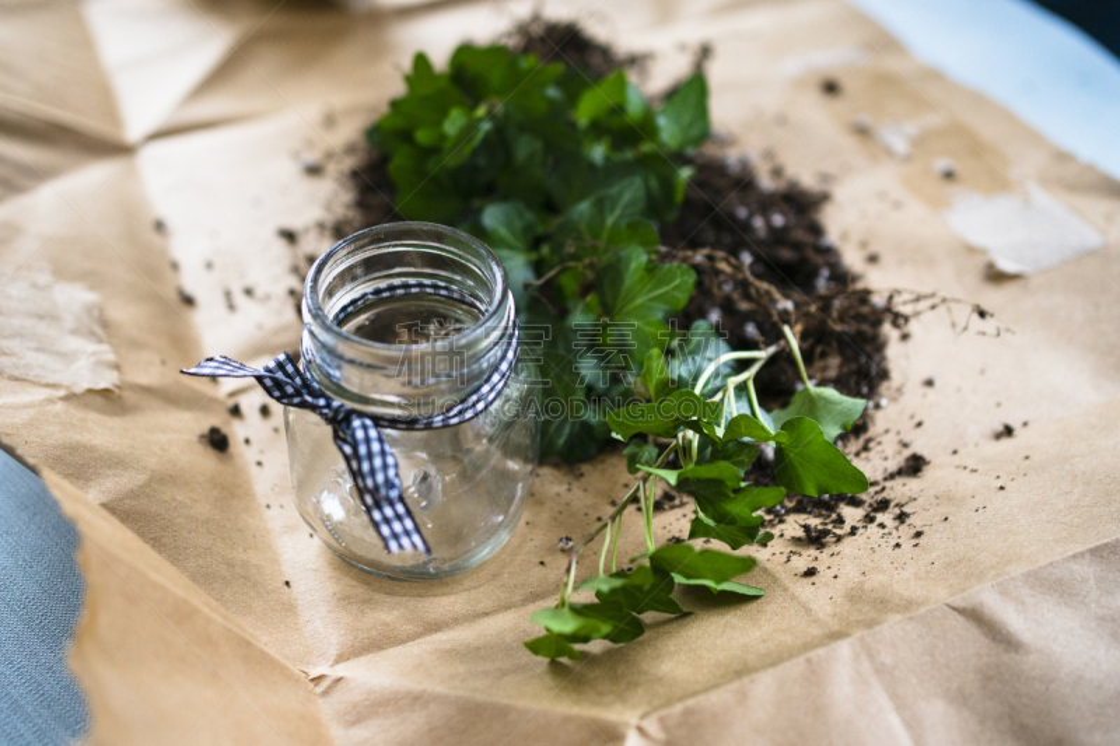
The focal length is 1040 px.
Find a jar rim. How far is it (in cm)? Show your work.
Location: (389, 241)
Edge pixels: (304, 287), (507, 277)
Span in the image = √((507 - 304)² + (287 - 277)²) = 203 px
Physical span ≈ 6.6 cm
Depth = focal length × physical span / span in the image = 1040 × 6.6 / 203 = 33.8 cm
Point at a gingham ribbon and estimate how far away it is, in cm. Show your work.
Location: (366, 426)
Edge pixels: (184, 373), (478, 414)
Span in the image = √((478 - 184)² + (414 - 373)²) = 297 px
Physical span ≈ 9.5 cm
Depth = focal length × physical span / span in the image = 1040 × 9.5 / 297 = 33.3 cm
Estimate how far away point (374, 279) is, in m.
0.371
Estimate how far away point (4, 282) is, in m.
0.422
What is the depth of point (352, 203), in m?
0.528
